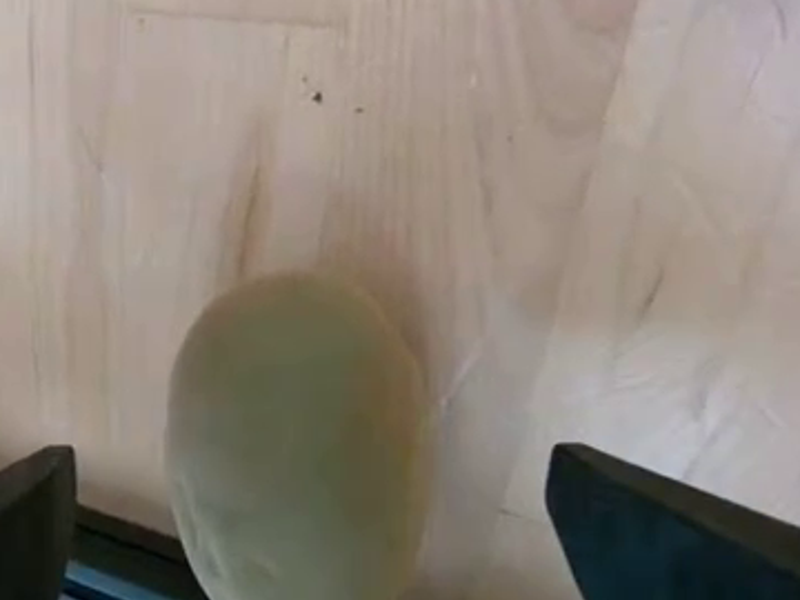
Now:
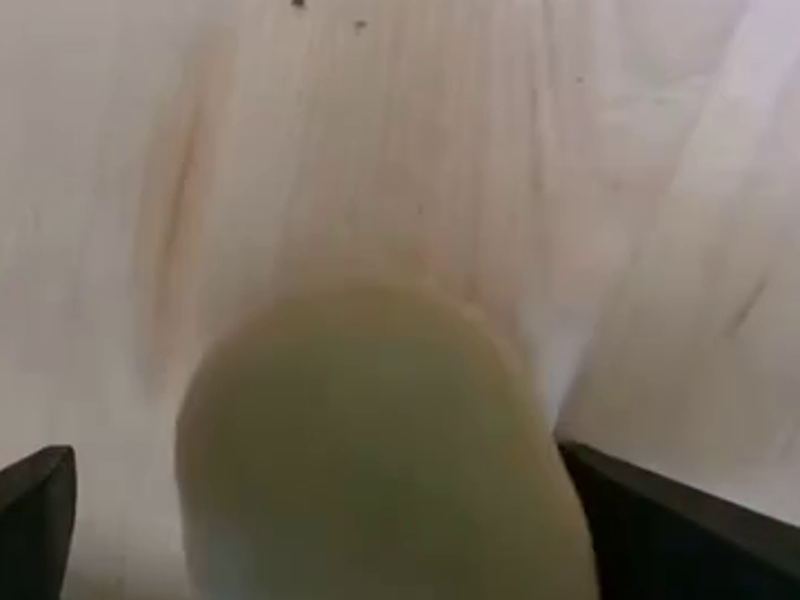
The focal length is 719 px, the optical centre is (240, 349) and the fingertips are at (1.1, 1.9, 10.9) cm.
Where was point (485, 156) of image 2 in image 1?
[450, 192]
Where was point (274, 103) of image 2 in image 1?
[306, 163]
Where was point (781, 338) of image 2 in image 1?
[685, 313]
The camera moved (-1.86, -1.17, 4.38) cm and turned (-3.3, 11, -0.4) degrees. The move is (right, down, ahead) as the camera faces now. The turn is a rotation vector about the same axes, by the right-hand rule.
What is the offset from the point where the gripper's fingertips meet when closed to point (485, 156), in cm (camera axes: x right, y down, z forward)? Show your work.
In image 1: (450, 192)
Lens distortion: small
Without the rotation = (450, 192) rotated by (3.3, -11, 0.4) degrees = (309, 155)
Parallax in x = 309 - 485 = -176 px
Pixels from centre = 309 - 240 = 69 px
Depth = (focal length * move right - pixels from centre * move ahead) / parallax = (719 * (-1.86) - 69 * 4.38) / (-176) = (-1337.34 - 302.22) / (-176) = -1639.56 / (-176) = 9.3 cm
Right of the camera = (x - centre x) * depth / focal length = (485 - 240) * 9.3 / 719 = 3.2 cm
Down from the camera = (y - centre y) * depth / focal length = (156 - 349) * 9.3 / 719 = -2.5 cm
Offset = (right, down, depth) - fingertips = (3.2, -2.5, 9.3) - (1.1, 1.9, 10.9) = (2.1, -4.4, -1.6) cm
If I closed now, would that point be between the fingertips? no
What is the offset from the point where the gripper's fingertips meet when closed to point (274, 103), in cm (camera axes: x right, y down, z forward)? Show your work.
In image 1: (306, 163)
Lens distortion: small
Without the rotation = (306, 163) rotated by (3.3, -11, 0.4) degrees = (169, 118)
Parallax in x = 169 - 274 = -105 px
Pixels from centre = 169 - 240 = -71 px
Depth = (focal length * move right - pixels from centre * move ahead) / parallax = (719 * (-1.86) - (-71) * 4.38) / (-105) = (-1337.34 - (-310.98)) / (-105) = -1026.36 / (-105) = 9.8 cm
Right of the camera = (x - centre x) * depth / focal length = (274 - 240) * 9.8 / 719 = 0.5 cm
Down from the camera = (y - centre y) * depth / focal length = (103 - 349) * 9.8 / 719 = -3.4 cm
Offset = (right, down, depth) - fingertips = (0.5, -3.4, 9.8) - (1.1, 1.9, 10.9) = (-0.6, -5.3, -1.1) cm
If I closed now, would that point be between the fingertips? no
